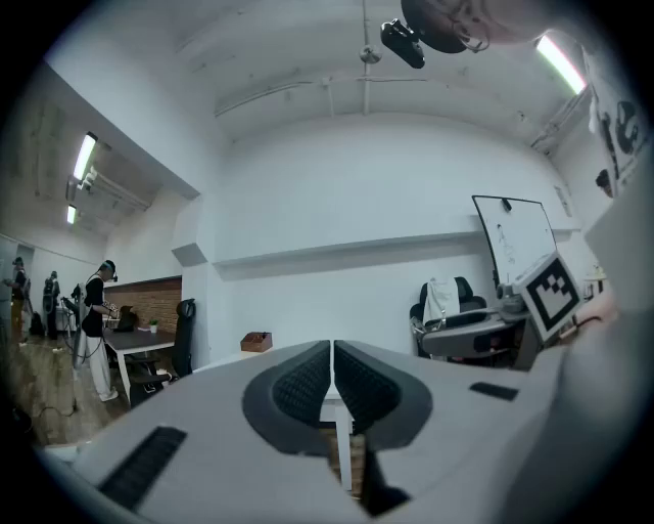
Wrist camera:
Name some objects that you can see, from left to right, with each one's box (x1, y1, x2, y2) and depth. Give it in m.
1. brown wooden box: [240, 332, 273, 353]; 1.024 m
2. white cloth: [423, 277, 460, 324]; 0.849 m

